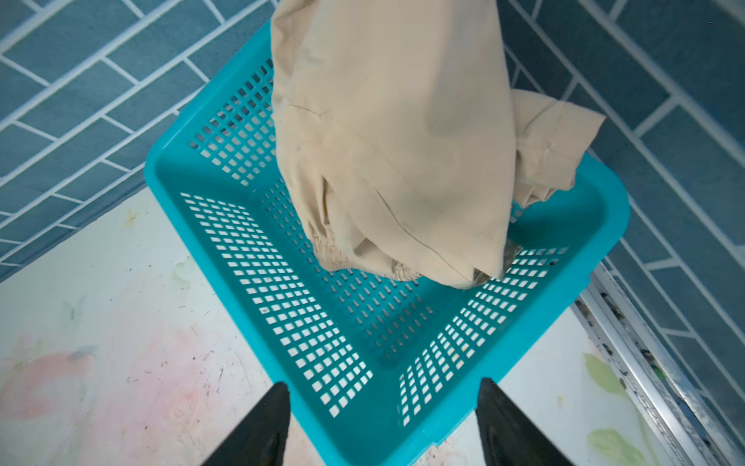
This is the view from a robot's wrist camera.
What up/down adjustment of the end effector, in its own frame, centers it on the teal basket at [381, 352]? Go 5.3 inches down.
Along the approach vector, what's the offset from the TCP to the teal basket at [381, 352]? I'd say 5.4 inches.
